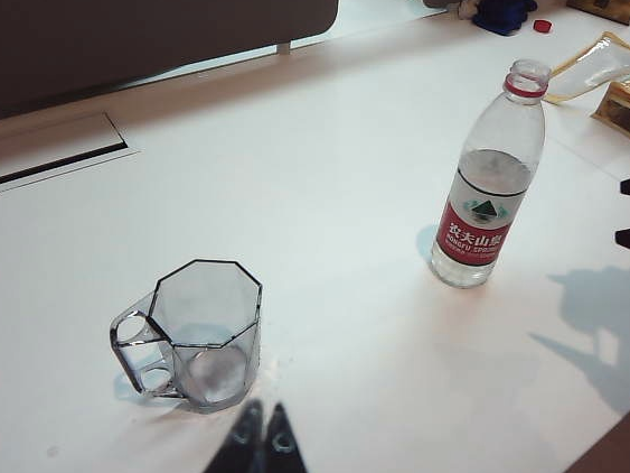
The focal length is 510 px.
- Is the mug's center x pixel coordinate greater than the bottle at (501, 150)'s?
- no
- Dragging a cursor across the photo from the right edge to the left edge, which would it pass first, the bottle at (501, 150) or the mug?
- the bottle
